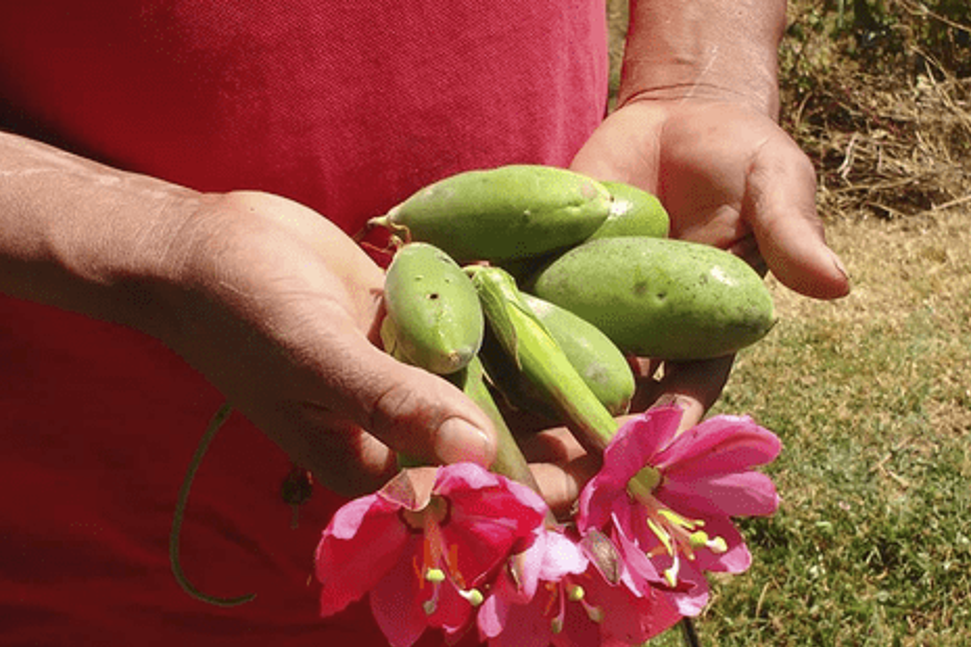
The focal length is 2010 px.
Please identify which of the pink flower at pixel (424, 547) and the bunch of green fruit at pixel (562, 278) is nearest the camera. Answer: The pink flower
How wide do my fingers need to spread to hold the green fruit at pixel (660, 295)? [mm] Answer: Approximately 42 mm
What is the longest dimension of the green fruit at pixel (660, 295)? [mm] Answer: Approximately 86 mm
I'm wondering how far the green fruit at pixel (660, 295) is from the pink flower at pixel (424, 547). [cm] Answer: Approximately 14.8 cm
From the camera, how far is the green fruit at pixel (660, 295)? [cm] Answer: Approximately 70.9 cm
